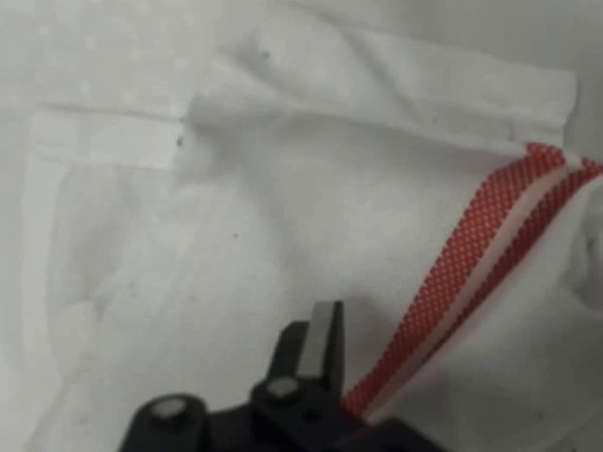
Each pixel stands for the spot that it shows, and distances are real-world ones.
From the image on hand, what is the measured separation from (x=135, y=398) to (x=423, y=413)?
0.082m

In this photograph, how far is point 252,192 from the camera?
178 mm

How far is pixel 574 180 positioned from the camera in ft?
0.522

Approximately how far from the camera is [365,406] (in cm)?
16.8

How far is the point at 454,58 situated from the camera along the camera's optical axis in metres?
0.177

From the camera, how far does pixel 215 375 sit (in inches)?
7.00

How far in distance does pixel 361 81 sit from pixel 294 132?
2.3 cm

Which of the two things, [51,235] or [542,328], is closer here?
[542,328]

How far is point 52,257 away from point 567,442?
0.508ft

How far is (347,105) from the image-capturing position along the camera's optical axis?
0.564 feet

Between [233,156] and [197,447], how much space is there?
0.318 feet

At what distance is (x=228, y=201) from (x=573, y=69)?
10.7cm

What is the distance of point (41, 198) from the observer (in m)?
0.197

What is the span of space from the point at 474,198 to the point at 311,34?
0.064 meters

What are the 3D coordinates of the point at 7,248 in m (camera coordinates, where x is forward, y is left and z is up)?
(0.201, 0.085, -0.007)

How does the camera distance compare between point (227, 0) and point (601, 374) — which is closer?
point (601, 374)

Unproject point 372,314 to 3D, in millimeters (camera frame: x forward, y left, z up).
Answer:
(168, -19, -24)

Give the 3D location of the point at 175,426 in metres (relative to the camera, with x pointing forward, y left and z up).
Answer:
(0.104, 0.020, -0.032)

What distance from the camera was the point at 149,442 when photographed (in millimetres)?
100

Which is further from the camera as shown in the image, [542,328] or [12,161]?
[12,161]

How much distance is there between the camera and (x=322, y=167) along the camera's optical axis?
0.172 m
